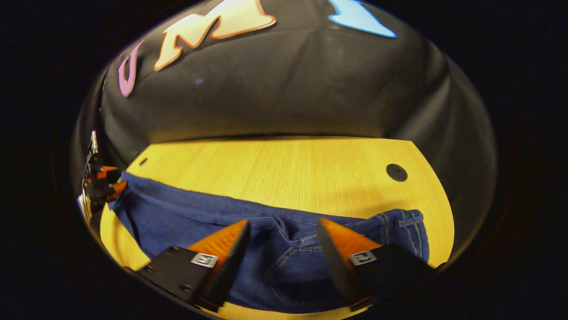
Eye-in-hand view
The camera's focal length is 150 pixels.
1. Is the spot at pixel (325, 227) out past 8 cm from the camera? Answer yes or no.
yes
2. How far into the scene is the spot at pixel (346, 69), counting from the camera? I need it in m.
0.221 m
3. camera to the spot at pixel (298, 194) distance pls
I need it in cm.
23.7 cm
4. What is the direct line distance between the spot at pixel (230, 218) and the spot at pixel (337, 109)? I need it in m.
0.333 m
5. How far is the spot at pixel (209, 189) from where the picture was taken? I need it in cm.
25.1 cm
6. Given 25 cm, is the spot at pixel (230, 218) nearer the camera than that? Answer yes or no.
yes
